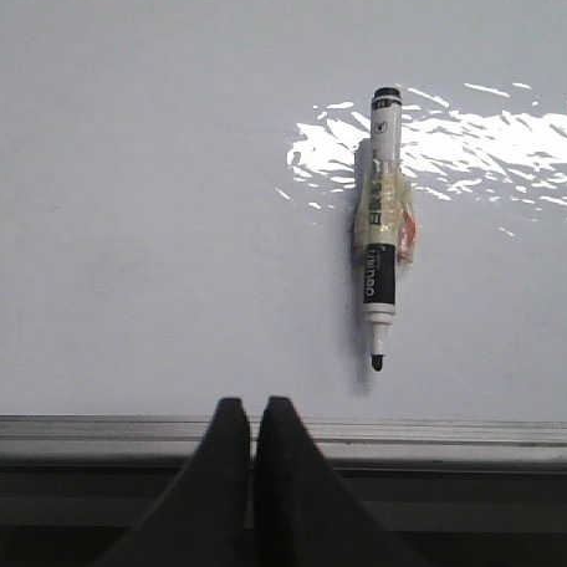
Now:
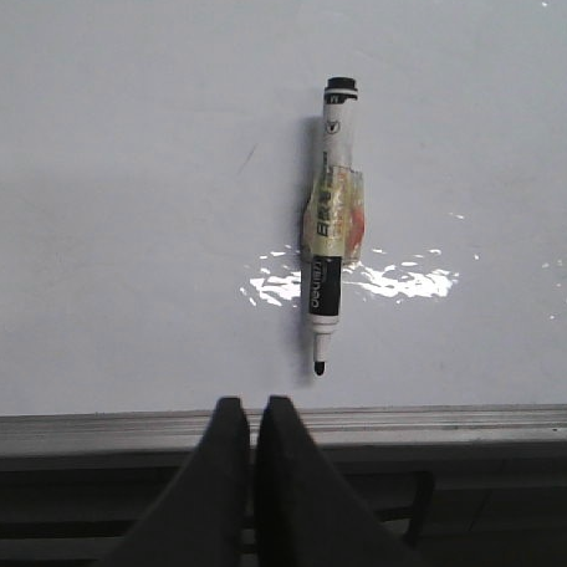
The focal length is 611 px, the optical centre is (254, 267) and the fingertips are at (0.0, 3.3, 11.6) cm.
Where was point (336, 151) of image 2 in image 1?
[385, 147]
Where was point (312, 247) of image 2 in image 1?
[365, 239]
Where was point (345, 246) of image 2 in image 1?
[398, 238]
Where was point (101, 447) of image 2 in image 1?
[140, 450]
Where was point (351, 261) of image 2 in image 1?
[405, 259]
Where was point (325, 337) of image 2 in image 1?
[381, 328]
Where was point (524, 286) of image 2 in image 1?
out of view
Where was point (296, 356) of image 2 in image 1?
[350, 361]
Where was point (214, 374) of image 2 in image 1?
[262, 377]
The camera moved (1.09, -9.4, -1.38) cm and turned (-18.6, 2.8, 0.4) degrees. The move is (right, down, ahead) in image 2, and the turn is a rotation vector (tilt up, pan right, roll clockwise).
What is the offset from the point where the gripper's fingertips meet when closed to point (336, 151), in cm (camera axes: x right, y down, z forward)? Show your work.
Match in image 1: (385, 147)
Lens distortion: small
Without the rotation = (385, 147) rotated by (18.6, -2.8, -0.4) degrees = (367, -80)
Parallax in y = -80 - 151 = -231 px
Pixels from centre = -80 - 267 = -347 px
Depth = (focal length · move down - pixels from centre · move ahead) / parallax = (611 · (-9.4) - (-347) · (-1.38)) / (-231) = (-5743.4 - 478.86) / (-231) = -6222.26 / (-231) = 26.9 cm
Right of the camera = (x - centre x) · depth / focal length = (336 - 254) · 26.9 / 611 = 3.6 cm
Down from the camera = (y - centre y) · depth / focal length = (151 - 267) · 26.9 / 611 = -5.1 cm
Offset = (right, down, depth) - fingertips = (3.6, -5.1, 26.9) - (0.0, 3.3, 11.6) = (3.6, -8.4, 15.3) cm
If I closed now, would that point be between the fingertips? no
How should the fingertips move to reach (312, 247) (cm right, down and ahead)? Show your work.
Match in image 1: (365, 239)
Lens distortion: small
Without the rotation = (365, 239) rotated by (18.6, -2.8, -0.4) degrees = (340, 30)
Parallax in y = 30 - 247 = -217 px
Pixels from centre = 30 - 267 = -237 px
Depth = (focal length · move down - pixels from centre · move ahead) / parallax = (611 · (-9.4) - (-237) · (-1.38)) / (-217) = (-5743.4 - 327.06) / (-217) = -6070.46 / (-217) = 28.0 cm
Right of the camera = (x - centre x) · depth / focal length = (312 - 254) · 28.0 / 611 = 2.7 cm
Down from the camera = (y - centre y) · depth / focal length = (247 - 267) · 28.0 / 611 = -0.9 cm
Offset = (right, down, depth) - fingertips = (2.7, -0.9, 28.0) - (0.0, 3.3, 11.6) = (2.7, -4.2, 16.4) cm
If I closed now, would that point be between the fingertips? no
